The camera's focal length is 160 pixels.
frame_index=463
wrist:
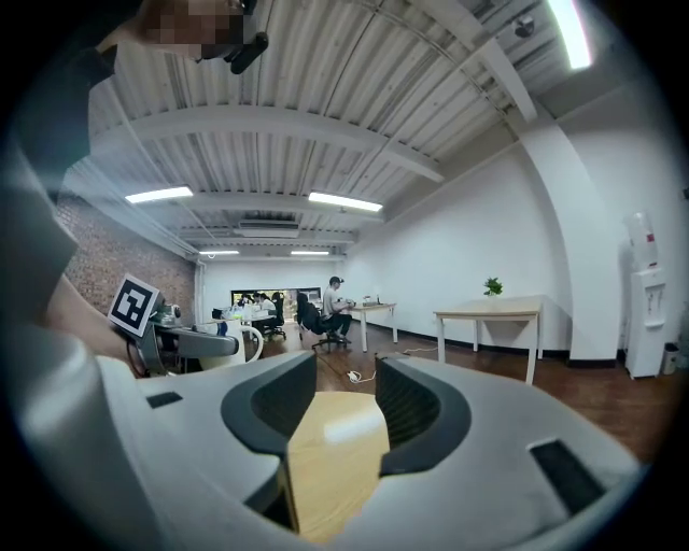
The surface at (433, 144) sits 179 cm from the camera.
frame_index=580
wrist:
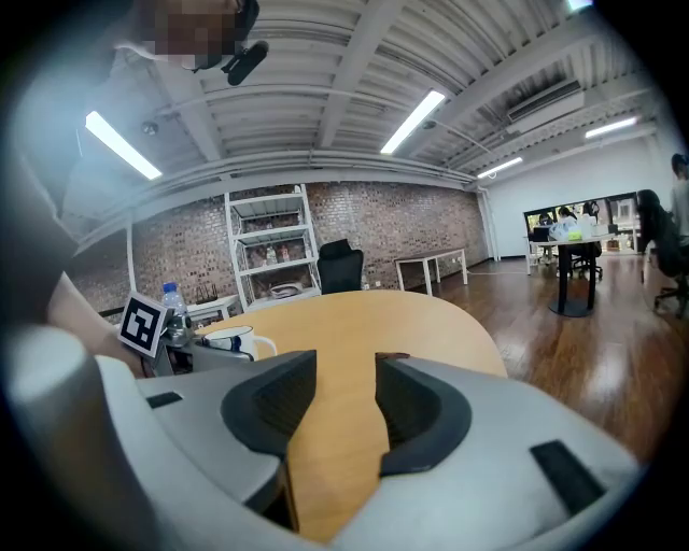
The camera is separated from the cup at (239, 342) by 21 cm.
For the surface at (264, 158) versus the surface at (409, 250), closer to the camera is the surface at (264, 158).
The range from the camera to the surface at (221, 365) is 16 cm.
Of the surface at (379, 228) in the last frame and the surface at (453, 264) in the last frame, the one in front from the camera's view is the surface at (379, 228) in the last frame.
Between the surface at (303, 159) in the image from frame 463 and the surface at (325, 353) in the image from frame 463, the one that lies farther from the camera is the surface at (325, 353) in the image from frame 463.
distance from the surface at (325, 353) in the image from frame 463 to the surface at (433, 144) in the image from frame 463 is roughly 361 cm
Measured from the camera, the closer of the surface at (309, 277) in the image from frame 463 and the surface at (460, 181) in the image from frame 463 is the surface at (460, 181) in the image from frame 463.
